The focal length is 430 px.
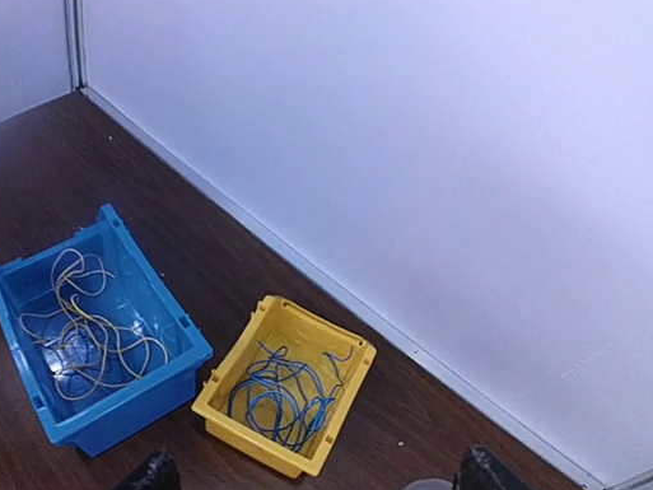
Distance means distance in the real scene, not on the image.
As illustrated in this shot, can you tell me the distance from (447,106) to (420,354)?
308mm

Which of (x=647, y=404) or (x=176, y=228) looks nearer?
(x=647, y=404)

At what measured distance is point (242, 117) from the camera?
53.7 cm

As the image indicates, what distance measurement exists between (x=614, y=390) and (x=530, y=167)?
26.6cm

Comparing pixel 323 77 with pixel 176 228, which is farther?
pixel 176 228

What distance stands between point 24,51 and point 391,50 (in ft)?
2.326

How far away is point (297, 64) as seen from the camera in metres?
0.445

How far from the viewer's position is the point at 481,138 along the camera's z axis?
364 mm

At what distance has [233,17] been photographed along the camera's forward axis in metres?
0.461

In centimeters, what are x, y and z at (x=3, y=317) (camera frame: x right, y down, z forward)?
(-27.6, 6.2, 29.4)

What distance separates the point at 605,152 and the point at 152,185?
1.879 feet

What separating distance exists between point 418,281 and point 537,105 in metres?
0.246

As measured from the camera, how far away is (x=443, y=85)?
0.361 metres

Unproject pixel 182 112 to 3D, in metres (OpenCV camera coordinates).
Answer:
(-0.217, -0.201, 0.611)

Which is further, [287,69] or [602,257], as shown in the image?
[287,69]

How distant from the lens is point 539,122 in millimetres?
323

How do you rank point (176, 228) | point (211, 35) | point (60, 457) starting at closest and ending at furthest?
1. point (60, 457)
2. point (211, 35)
3. point (176, 228)

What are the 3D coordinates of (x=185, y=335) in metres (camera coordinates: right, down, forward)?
(-0.118, 0.076, 0.343)

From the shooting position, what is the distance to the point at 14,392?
13.82 inches

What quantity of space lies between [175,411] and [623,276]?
0.450m

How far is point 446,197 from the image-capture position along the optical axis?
0.418 meters

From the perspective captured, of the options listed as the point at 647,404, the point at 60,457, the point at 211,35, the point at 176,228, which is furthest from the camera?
the point at 176,228

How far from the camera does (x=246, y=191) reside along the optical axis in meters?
0.606
